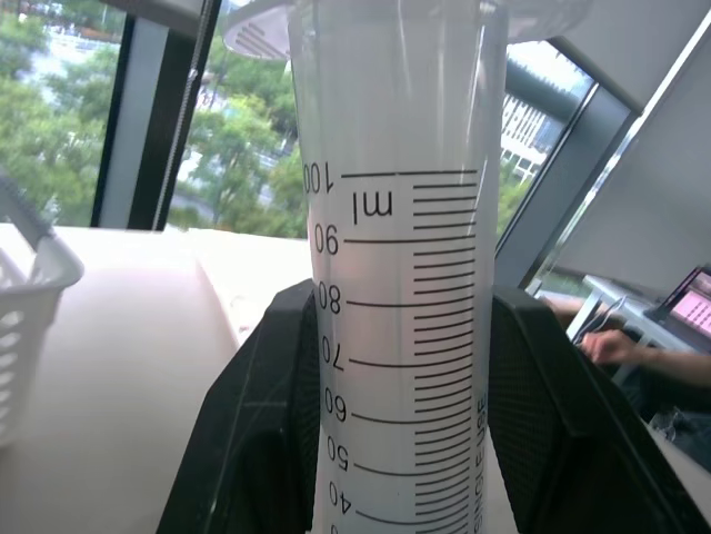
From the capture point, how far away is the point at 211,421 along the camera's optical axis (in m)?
0.062

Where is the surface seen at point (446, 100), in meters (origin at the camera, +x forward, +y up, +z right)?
(0.069, 0.027, 0.014)

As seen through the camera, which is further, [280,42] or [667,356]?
[667,356]

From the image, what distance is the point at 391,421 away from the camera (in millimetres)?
79

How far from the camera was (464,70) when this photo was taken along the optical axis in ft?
0.230

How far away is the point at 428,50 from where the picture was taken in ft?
0.222

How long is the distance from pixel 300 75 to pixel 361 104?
0.015 m

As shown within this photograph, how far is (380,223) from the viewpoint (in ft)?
0.235

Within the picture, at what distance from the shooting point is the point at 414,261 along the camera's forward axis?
72 millimetres

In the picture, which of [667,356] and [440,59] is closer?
[440,59]

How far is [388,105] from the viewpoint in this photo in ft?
0.226

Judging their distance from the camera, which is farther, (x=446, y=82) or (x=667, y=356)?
(x=667, y=356)

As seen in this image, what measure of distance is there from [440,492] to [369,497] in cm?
1.3

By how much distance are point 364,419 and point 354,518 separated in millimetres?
20

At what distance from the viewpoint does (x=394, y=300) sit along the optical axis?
73 mm

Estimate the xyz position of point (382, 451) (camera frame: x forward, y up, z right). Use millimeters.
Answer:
(80, -33, 5)

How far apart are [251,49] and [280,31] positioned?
0.037ft

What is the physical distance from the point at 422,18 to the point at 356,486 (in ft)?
0.268

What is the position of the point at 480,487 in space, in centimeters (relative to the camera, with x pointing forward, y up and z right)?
(8.9, -4.5, 2.6)

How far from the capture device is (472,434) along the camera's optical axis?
8.2 centimetres

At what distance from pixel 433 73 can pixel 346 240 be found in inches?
1.18
